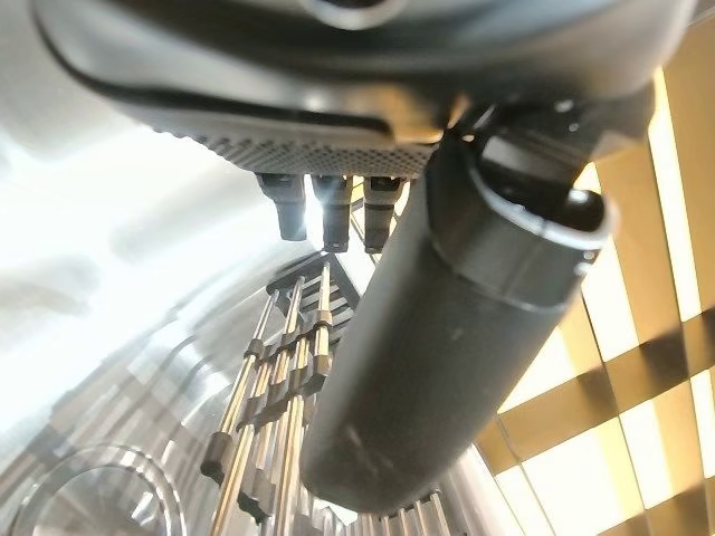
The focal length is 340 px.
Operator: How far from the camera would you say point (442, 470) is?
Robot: approx. 6.7 centimeters
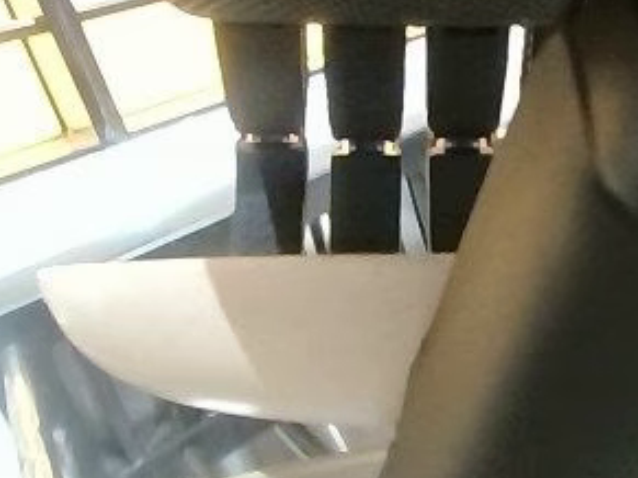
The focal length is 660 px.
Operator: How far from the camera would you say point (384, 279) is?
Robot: approx. 9.3 centimeters
